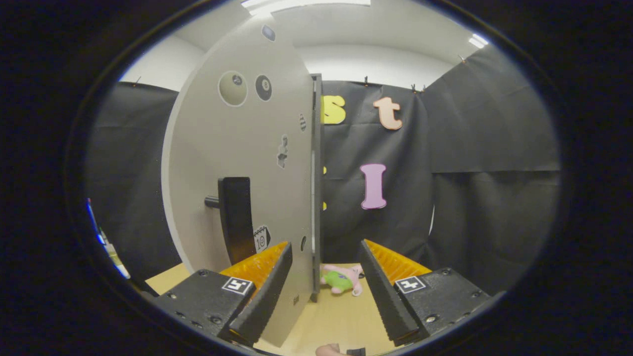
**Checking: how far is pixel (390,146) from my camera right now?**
904 millimetres

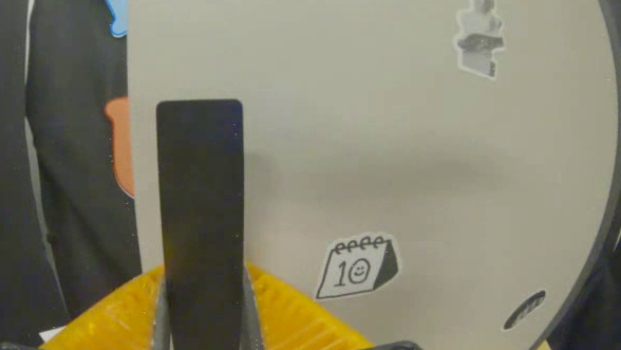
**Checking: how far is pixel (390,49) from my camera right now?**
178 millimetres

